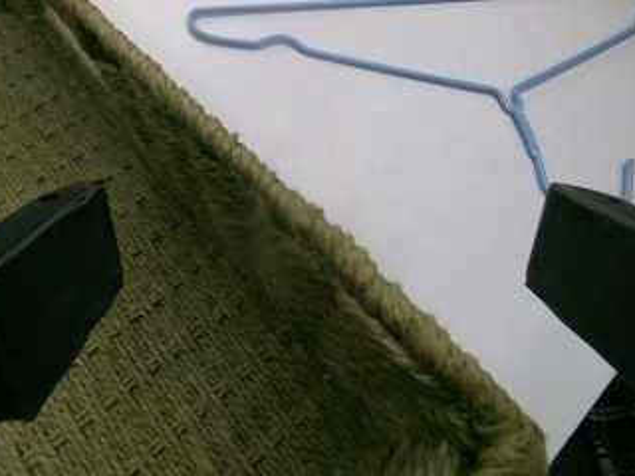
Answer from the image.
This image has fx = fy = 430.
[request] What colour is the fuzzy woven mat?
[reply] Olive green
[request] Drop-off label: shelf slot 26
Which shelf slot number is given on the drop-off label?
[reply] 26
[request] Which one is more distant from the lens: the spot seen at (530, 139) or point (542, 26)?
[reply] point (542, 26)
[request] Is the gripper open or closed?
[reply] Open
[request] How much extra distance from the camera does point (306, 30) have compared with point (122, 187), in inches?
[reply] around 3.0 inches
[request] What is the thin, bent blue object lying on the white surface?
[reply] A clothes hanger
